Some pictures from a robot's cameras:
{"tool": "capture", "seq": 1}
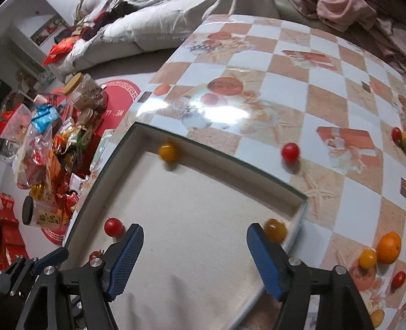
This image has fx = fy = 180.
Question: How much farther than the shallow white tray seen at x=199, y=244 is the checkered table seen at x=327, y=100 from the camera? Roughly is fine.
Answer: 3 cm

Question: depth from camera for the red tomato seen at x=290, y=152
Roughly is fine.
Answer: 16 cm

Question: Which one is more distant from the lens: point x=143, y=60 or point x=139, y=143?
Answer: point x=143, y=60

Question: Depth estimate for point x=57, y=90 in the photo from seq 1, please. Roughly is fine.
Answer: 64 cm

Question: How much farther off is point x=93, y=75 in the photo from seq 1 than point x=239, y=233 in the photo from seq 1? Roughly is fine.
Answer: 143 cm

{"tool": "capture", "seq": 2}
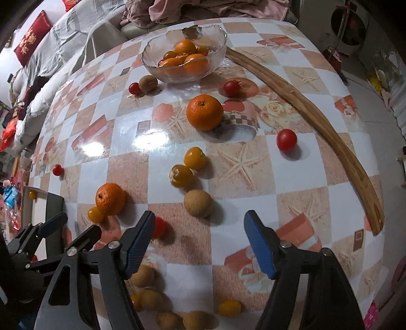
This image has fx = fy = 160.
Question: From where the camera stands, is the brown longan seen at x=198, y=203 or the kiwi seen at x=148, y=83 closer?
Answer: the brown longan

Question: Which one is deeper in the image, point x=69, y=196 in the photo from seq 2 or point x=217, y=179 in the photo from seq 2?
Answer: point x=69, y=196 in the photo from seq 2

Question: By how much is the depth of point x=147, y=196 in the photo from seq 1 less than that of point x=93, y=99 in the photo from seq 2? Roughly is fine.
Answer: 4 cm

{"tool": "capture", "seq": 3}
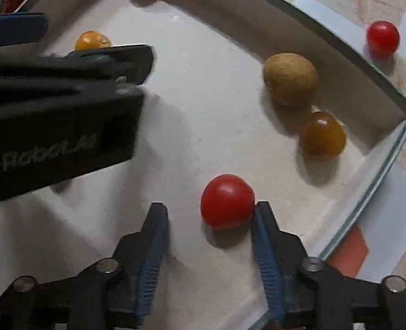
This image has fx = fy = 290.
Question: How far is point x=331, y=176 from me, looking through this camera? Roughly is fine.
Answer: 13 cm

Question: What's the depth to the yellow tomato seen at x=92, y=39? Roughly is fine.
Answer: 14 cm

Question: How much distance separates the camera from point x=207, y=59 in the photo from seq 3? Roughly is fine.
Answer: 15 cm

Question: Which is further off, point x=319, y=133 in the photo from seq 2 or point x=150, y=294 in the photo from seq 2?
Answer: point x=319, y=133 in the photo from seq 2

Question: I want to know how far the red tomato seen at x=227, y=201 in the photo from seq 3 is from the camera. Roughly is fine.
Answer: 11 cm

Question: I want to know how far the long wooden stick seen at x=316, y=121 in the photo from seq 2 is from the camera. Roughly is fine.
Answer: 13 cm

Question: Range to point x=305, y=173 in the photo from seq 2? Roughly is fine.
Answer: 13 cm

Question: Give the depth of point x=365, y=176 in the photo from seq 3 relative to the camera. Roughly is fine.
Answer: 11 cm

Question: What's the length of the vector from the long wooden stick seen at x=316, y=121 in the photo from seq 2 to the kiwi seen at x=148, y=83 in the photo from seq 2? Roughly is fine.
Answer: 22 cm

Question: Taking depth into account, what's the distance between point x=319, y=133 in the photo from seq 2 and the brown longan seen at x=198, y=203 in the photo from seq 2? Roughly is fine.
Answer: 16 cm

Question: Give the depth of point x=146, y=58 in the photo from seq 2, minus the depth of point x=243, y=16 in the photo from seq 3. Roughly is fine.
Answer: 4 cm

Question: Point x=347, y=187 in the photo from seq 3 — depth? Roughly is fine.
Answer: 13 cm

